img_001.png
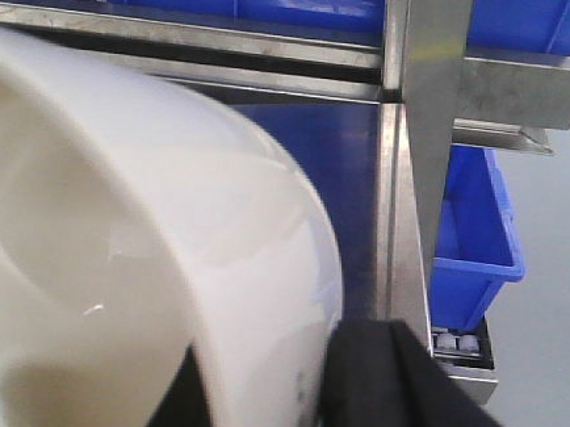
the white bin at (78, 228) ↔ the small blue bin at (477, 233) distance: 97.4 centimetres
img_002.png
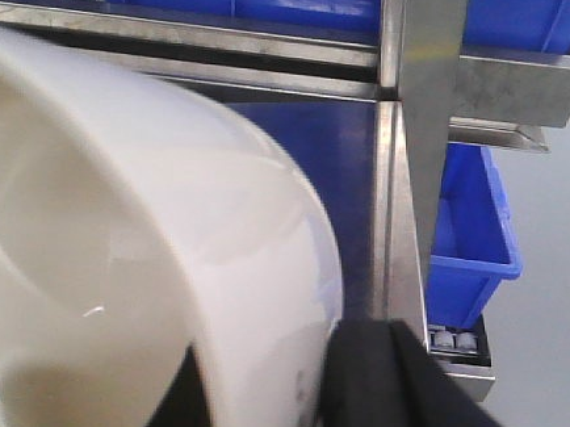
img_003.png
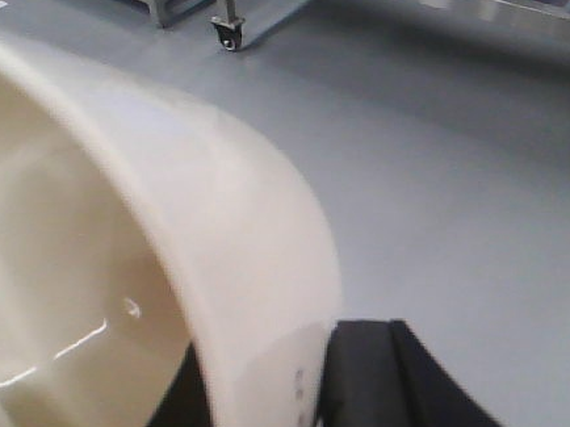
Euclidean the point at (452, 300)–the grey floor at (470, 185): 33.2 centimetres
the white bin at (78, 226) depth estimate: 19.2 centimetres
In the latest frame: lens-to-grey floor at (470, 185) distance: 147.1 centimetres
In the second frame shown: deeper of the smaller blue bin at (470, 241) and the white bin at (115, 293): the smaller blue bin
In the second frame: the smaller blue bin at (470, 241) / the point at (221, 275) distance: 104.0 centimetres
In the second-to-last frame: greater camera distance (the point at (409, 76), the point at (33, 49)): the point at (409, 76)
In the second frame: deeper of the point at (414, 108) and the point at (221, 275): the point at (414, 108)
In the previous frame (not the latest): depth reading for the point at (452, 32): 48.7 centimetres
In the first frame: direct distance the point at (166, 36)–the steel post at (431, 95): 23.3 centimetres
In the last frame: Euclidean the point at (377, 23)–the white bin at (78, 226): 192.7 centimetres
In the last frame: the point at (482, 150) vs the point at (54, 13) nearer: the point at (482, 150)
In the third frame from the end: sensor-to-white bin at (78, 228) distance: 16.1 centimetres
